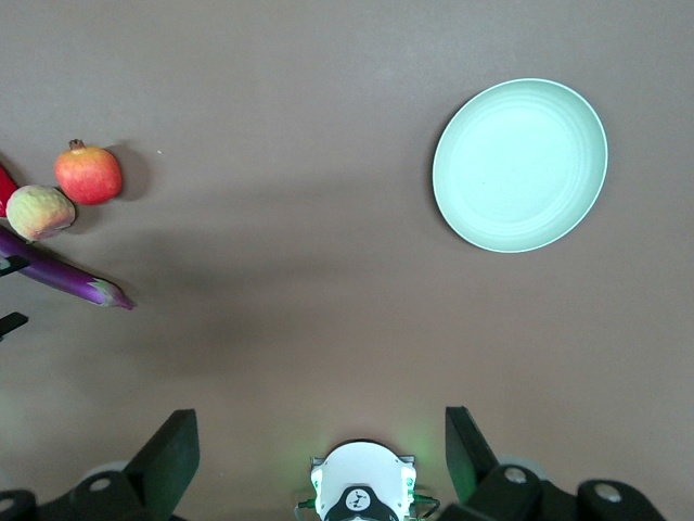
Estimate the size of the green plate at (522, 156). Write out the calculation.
Physical span ≈ 22.1 cm
Opposite edges: (462, 107), (577, 223)
Apparent span = √((577 − 462)² + (223 − 107)²) = 163 px
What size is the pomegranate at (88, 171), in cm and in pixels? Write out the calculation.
Physical span ≈ 7.9 cm
Opposite edges: (77, 202), (98, 148)
Apparent span = √((98 − 77)² + (202 − 148)²) = 58 px
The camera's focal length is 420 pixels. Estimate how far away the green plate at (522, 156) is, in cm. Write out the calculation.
Depth = focal length × physical span ÷ apparent span = 420 × 22.1 ÷ 163 = 56.9 cm
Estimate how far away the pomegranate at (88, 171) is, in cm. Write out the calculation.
Depth = focal length × physical span ÷ apparent span = 420 × 7.9 ÷ 58 = 57.2 cm
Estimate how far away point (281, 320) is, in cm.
66.7
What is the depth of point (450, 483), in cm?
75.6
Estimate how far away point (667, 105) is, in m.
0.530
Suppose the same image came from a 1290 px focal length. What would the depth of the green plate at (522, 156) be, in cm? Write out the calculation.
Depth = focal length × physical span ÷ apparent span = 1290 × 22.1 ÷ 163 = 174.9 cm
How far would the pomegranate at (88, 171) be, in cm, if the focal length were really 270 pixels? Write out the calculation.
Depth = focal length × physical span ÷ apparent span = 270 × 7.9 ÷ 58 = 36.8 cm
